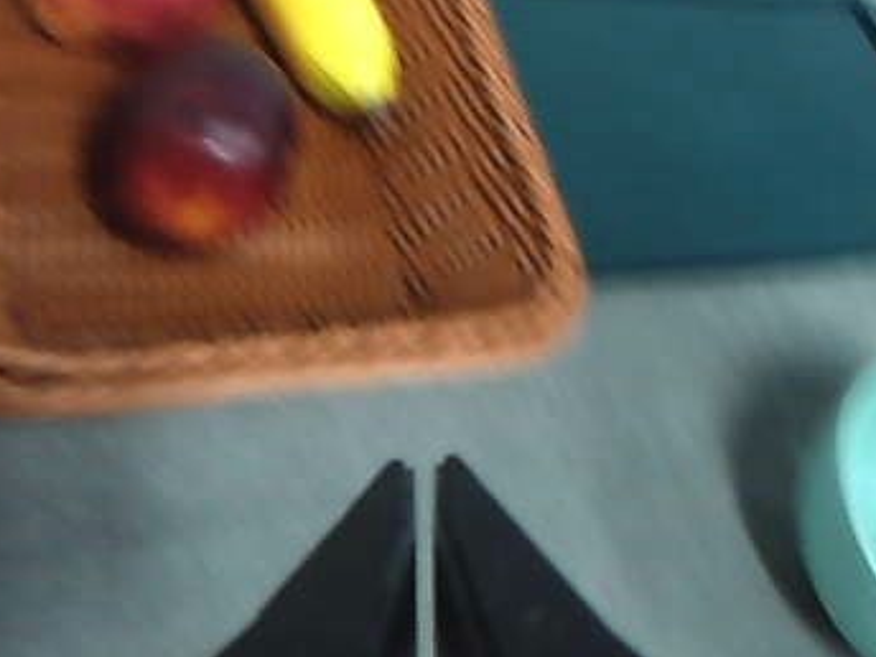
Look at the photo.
Q: Suppose a fan blew on the plum from the side that faces away from the centre of the picture. Which way would it get pushed, right or left?
(A) right (B) left
A: A
Q: Would turning the camera to the right make the plum drift toward the edge of the frame?
(A) no (B) yes
A: B
